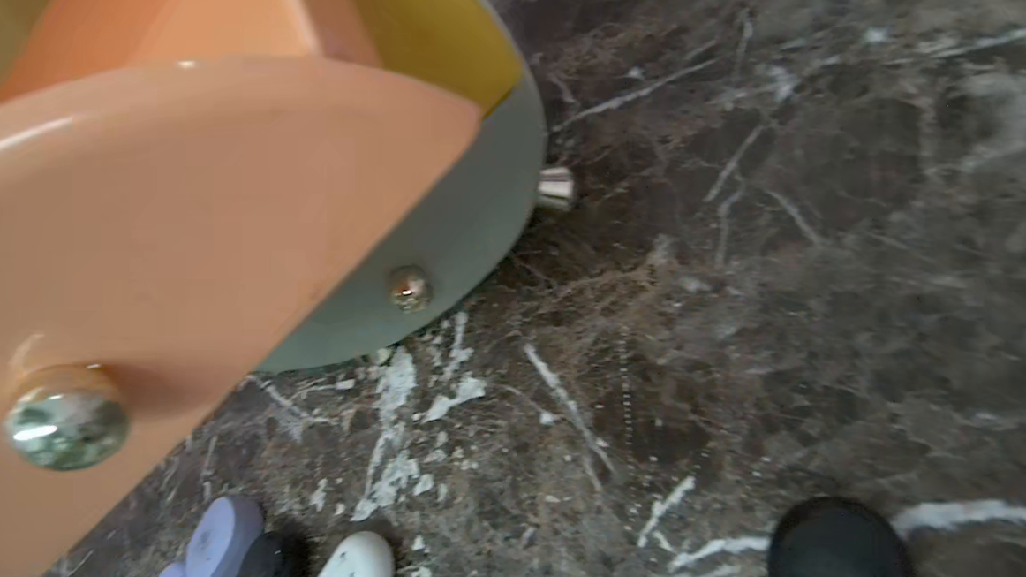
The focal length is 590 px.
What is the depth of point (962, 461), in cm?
21.5
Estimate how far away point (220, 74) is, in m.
0.114
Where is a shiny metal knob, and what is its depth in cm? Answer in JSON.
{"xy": [65, 422], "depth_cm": 12.9}
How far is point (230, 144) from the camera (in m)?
0.120
